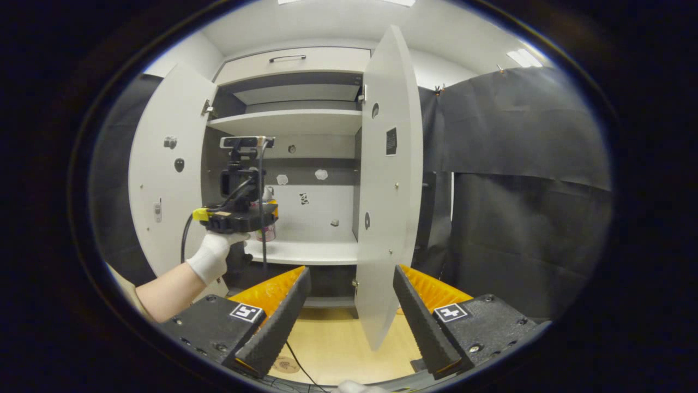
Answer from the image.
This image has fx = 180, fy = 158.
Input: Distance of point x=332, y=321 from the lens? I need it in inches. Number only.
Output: 19.6
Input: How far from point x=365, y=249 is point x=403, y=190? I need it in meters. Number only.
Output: 0.231
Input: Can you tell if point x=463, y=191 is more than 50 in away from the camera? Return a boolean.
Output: False
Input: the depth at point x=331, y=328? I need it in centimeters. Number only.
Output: 45.7
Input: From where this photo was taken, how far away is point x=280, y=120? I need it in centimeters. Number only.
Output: 43.7
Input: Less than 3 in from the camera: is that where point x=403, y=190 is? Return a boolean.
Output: False
